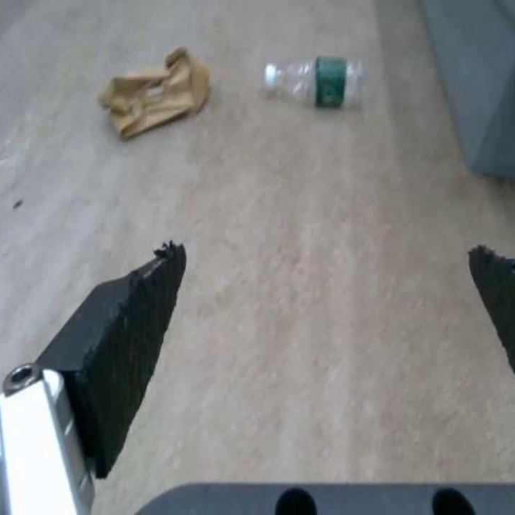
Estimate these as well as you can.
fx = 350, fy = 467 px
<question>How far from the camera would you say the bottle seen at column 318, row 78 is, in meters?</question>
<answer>0.604 meters</answer>
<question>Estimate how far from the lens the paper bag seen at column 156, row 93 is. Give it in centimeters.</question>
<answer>55.3 centimeters</answer>
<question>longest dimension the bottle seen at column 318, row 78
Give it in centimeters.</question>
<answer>17.6 centimeters</answer>
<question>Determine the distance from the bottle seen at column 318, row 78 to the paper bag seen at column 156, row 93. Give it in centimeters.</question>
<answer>26.9 centimeters</answer>
